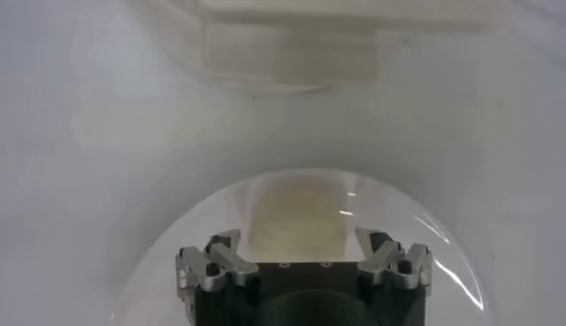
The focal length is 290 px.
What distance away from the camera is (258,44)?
264mm

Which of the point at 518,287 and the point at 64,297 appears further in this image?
the point at 518,287

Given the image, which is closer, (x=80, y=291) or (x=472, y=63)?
(x=80, y=291)

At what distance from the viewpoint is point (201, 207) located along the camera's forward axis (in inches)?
9.09

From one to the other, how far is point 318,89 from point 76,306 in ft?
0.90

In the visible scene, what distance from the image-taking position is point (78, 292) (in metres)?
0.23

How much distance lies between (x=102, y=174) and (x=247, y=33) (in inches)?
6.94

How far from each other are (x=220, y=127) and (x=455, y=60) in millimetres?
237

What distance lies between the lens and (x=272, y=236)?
9.63 inches

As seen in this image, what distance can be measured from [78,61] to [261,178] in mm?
188

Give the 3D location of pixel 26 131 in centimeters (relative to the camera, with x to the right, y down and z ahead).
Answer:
(-21.6, -3.1, 24.0)

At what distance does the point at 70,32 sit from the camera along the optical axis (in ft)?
0.82

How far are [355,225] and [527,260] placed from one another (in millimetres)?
181

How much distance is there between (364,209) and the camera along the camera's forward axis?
255 mm

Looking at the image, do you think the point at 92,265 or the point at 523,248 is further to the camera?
the point at 523,248

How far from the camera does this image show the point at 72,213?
23.8cm

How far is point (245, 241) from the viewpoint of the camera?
9.53 inches

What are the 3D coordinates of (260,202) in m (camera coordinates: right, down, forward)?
(-0.021, 0.028, 0.242)

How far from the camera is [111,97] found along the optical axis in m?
0.25

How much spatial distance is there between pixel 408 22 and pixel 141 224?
1.013ft

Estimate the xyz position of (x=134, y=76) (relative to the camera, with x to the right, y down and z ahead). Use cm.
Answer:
(-13.1, -8.0, 25.2)
